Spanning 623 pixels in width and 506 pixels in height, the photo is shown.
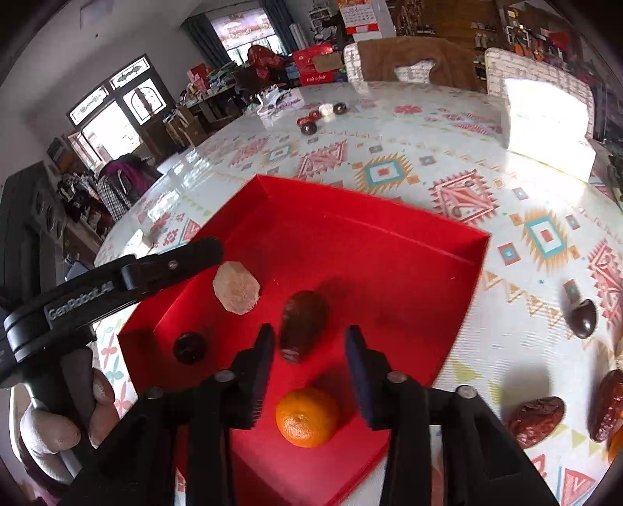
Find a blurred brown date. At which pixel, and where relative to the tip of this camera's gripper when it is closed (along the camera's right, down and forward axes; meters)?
(303,322), offset (-0.003, -0.005, 0.008)

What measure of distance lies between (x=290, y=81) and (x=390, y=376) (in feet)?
12.407

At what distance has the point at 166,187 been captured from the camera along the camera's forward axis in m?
0.466

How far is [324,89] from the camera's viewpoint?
54.8 centimetres

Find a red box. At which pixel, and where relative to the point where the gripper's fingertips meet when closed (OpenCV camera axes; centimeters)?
[369, 248], offset (4.7, -5.2, 5.2)

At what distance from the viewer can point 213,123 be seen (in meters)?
3.278

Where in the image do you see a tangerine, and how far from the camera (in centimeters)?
(307, 416), 10.2 centimeters

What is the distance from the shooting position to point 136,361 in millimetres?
170

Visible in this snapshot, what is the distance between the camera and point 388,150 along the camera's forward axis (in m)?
0.259

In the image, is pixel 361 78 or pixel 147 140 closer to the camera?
pixel 361 78

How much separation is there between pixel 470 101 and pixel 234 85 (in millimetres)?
3425

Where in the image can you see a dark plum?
(581, 319)

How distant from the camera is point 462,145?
8.89 inches

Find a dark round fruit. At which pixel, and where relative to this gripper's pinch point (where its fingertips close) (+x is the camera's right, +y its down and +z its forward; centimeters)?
(190, 347), offset (-9.0, 2.3, 3.0)

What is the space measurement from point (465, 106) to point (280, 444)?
1.751ft

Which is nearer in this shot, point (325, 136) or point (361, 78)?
point (325, 136)

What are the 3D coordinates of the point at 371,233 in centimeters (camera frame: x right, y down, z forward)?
(5.2, -2.9, 18.8)

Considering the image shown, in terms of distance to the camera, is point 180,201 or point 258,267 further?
point 180,201

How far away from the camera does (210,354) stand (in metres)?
0.172

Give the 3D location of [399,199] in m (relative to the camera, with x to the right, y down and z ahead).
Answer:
(0.086, -0.065, 0.206)

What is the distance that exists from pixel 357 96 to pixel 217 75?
3.604 meters

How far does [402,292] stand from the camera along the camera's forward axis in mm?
152
